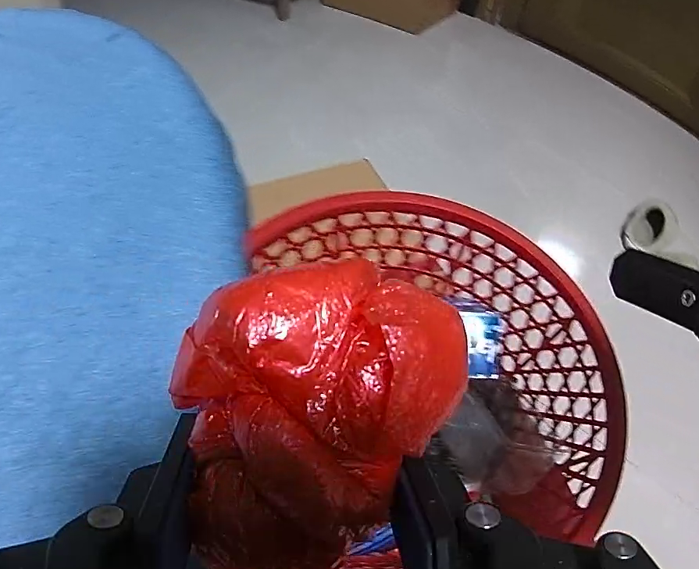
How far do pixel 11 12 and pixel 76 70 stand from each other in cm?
23.7

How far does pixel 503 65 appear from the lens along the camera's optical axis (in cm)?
162.3

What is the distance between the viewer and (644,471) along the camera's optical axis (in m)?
0.775

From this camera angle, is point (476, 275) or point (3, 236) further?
point (476, 275)

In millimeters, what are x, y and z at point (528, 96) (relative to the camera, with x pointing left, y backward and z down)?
(-636, -1504, -649)

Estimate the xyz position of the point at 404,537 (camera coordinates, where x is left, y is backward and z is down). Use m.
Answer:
(-0.012, -0.084, 0.049)

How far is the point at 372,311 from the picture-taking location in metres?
0.092

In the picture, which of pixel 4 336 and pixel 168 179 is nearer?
pixel 4 336

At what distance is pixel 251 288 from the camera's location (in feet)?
0.296

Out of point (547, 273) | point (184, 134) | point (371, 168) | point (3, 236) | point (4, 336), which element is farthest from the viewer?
point (371, 168)

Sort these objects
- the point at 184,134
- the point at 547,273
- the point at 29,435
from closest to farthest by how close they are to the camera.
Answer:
the point at 29,435, the point at 184,134, the point at 547,273

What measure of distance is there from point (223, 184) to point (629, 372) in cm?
98.7

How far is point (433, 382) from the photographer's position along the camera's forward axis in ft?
0.299

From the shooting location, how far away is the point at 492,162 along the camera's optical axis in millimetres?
1246

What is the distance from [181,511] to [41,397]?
4.14 inches

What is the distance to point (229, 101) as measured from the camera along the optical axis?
1287 millimetres

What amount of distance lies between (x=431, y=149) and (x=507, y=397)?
103.0cm

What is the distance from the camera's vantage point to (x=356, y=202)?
0.288 m

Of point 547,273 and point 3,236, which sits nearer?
point 3,236

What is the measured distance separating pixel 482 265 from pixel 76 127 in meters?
0.270

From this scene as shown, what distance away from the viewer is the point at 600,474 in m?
0.210

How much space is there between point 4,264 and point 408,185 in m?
1.035

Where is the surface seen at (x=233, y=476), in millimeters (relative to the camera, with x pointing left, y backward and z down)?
(22, -85, 37)
